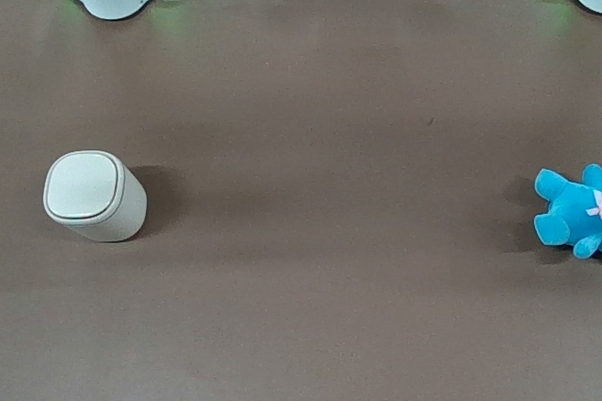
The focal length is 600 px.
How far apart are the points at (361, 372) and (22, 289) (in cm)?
62.8
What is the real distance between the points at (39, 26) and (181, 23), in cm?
30.3
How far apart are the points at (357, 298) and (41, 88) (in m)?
0.78
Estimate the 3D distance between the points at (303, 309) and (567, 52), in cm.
74.5
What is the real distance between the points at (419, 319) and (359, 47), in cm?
56.8
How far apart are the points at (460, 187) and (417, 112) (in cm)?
17.8
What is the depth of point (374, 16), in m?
1.28
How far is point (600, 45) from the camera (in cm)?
125.2
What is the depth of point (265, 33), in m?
1.28
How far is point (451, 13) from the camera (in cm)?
128.4
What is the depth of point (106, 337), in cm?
105.9
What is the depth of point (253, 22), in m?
1.28
